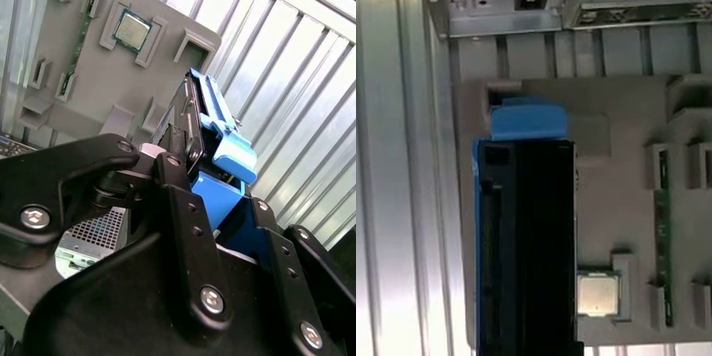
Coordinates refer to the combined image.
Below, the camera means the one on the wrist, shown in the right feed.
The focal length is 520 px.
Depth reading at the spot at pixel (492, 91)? Approximately 0.393 m.
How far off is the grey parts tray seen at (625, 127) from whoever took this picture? Approximately 0.433 m.
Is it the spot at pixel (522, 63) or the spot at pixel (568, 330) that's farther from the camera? The spot at pixel (522, 63).
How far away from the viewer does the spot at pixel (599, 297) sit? Approximately 0.410 m.
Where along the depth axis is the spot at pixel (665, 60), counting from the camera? Approximately 0.446 m.
